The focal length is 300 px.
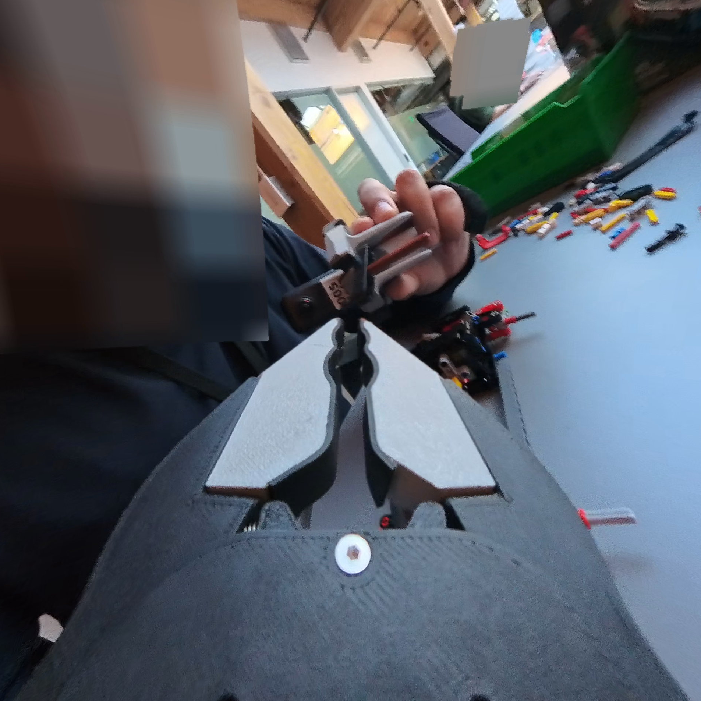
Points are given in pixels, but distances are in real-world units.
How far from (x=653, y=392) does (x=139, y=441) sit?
0.331 meters

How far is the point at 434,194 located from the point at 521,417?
0.170 m

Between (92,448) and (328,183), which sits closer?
(92,448)

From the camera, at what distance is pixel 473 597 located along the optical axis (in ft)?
0.147

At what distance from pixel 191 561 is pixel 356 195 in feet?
15.998

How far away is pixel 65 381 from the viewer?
0.702 ft

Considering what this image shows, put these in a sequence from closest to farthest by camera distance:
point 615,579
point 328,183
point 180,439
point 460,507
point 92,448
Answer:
point 460,507
point 615,579
point 92,448
point 180,439
point 328,183

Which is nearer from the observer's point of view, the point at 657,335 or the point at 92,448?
the point at 657,335

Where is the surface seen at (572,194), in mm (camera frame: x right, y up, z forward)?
(296, 209, 393)

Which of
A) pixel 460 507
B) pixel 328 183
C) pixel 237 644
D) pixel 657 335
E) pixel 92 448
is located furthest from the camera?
pixel 328 183

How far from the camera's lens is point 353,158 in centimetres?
436.0

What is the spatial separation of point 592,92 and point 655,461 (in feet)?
1.537

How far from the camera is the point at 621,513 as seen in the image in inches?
4.42

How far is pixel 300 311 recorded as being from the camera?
299 millimetres

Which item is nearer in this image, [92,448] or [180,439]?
[92,448]

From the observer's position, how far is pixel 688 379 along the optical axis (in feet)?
0.477

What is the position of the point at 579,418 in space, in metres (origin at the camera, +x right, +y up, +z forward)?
(0.129, -0.038, 0.166)

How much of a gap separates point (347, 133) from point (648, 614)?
5.265 metres

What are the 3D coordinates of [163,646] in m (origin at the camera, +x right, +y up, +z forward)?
(-0.025, -0.040, 0.040)

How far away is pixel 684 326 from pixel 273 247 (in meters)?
0.405

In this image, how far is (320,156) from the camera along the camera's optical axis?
158.38 inches

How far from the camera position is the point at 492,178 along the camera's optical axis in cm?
49.5

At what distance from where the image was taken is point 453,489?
0.210 ft
